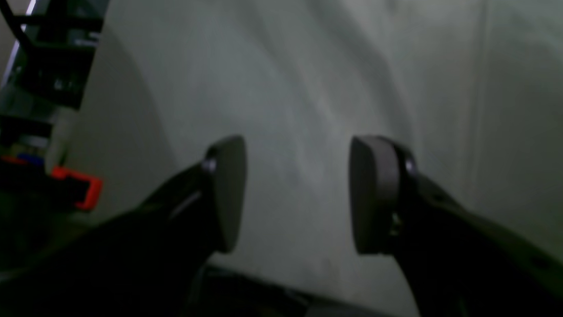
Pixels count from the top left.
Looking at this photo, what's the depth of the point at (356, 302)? 19.0 centimetres
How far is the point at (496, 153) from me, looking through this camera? 18.1 centimetres
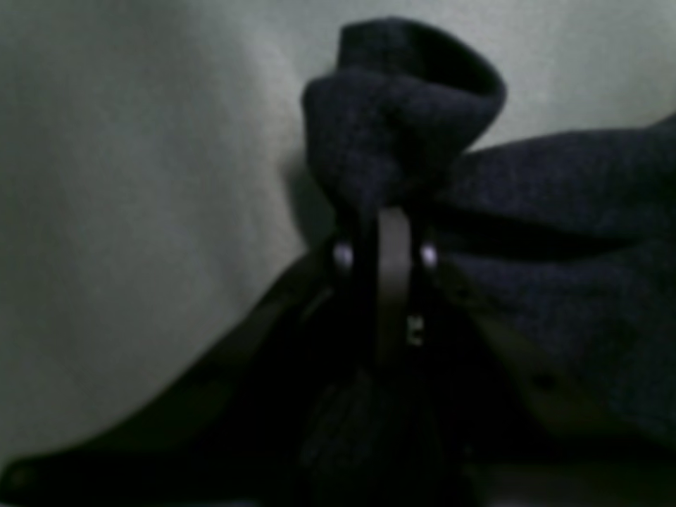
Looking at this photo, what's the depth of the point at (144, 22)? 13.8 centimetres
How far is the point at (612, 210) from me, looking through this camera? 11.2 centimetres
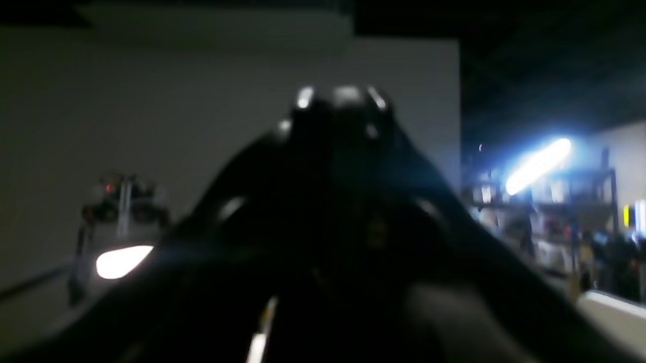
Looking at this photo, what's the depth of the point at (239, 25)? 239.6 centimetres
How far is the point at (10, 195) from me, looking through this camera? 254.4 centimetres
